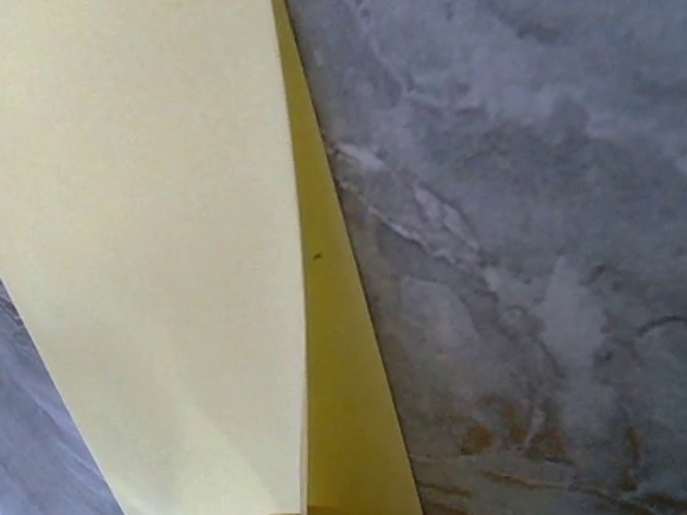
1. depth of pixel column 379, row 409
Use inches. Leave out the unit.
3.0
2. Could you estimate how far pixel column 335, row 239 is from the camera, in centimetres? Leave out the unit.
7.0
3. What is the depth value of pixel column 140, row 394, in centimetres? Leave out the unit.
12.0
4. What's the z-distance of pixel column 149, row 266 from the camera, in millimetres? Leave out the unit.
98
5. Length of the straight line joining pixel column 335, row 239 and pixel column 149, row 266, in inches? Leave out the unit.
1.6
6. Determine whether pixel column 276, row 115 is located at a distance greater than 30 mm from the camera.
yep
